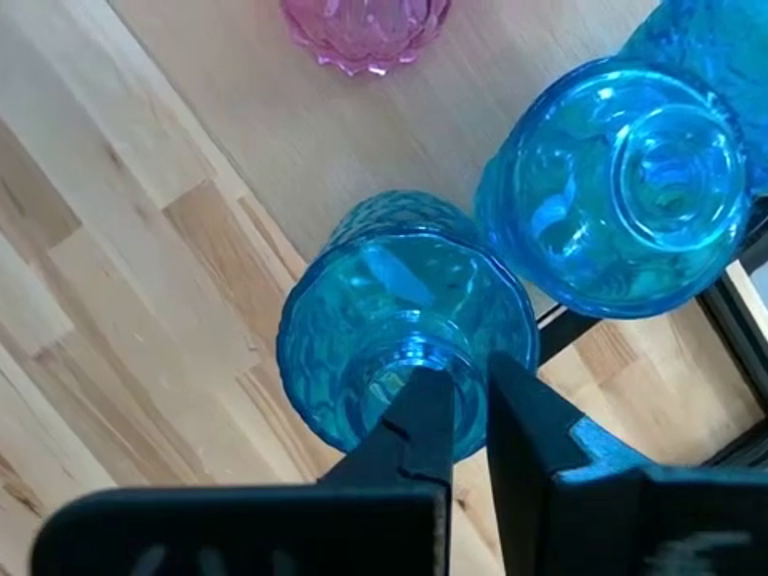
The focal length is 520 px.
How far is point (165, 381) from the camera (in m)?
0.343
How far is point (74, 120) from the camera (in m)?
0.323
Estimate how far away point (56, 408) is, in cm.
33.6
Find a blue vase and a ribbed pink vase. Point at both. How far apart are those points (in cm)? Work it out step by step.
Blue vase: pixel (404, 303), depth ≈ 11.1 cm
Ribbed pink vase: pixel (365, 34), depth ≈ 16.9 cm
Gap in the image plane ≈ 8.7 cm
Depth gap = 16.9 - 11.1 = 5.8 cm
Distance = √(gap in the image plane² + depth gap²) = √(8.7² + 5.8²) = 10.5 cm
